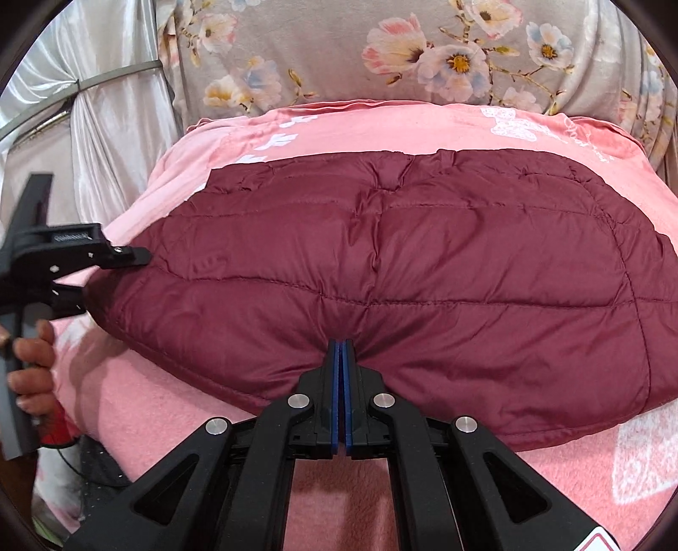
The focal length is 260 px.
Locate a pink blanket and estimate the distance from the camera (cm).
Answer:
(382, 127), 50.0 cm

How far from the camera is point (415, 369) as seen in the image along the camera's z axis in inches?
3.98

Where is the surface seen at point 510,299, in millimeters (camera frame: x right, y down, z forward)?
(78, 7, 102)

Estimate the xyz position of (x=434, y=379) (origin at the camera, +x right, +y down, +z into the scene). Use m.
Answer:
(0.038, 0.039, 0.096)

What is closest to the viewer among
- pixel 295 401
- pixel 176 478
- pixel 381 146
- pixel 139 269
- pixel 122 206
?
pixel 176 478

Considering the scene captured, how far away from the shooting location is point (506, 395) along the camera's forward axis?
8.4 cm

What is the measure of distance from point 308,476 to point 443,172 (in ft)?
0.719

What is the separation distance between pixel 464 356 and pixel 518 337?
0.027 meters

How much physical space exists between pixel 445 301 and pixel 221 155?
678 millimetres

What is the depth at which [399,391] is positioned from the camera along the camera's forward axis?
9.9 cm

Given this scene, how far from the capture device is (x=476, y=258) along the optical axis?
0.379 ft

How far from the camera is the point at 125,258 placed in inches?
6.19

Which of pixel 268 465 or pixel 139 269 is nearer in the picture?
pixel 268 465

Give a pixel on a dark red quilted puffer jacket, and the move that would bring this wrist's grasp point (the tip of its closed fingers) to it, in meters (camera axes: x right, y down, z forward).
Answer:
(424,263), offset (0.039, -0.046, -0.008)

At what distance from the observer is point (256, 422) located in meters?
0.064

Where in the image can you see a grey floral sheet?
(382, 51)

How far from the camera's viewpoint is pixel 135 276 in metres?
0.161

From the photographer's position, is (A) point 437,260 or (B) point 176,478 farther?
(A) point 437,260

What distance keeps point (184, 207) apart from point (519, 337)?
0.940 feet

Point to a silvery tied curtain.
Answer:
[85, 106]

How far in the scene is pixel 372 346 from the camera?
112mm
